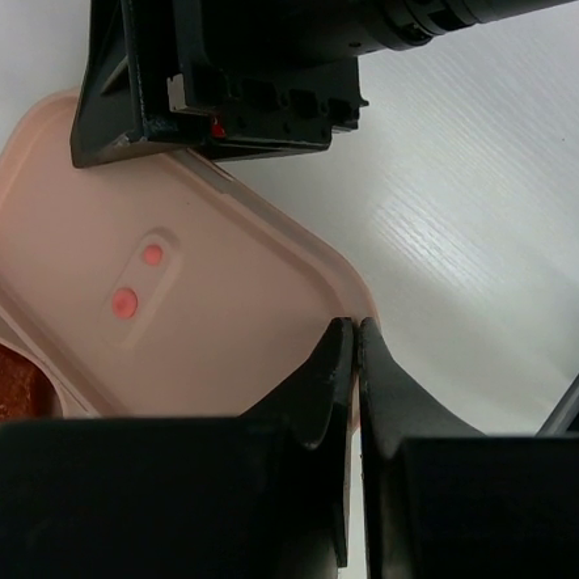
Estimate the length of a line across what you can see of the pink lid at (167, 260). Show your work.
Real span ≈ 9.3 cm
Edge pixels: (72, 394), (228, 175)
Span in pixels = √((228 - 72)² + (394 - 175)²) = 269 px
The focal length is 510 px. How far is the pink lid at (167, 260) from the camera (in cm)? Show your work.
Depth = focal length · real span / span in pixels = 510 · 9.3 / 269 = 17.6 cm
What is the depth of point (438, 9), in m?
0.121
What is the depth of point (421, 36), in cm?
13.4
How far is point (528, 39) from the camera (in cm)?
31.2
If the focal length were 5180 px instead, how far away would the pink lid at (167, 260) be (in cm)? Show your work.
Depth = focal length · real span / span in pixels = 5180 · 9.3 / 269 = 179.1 cm
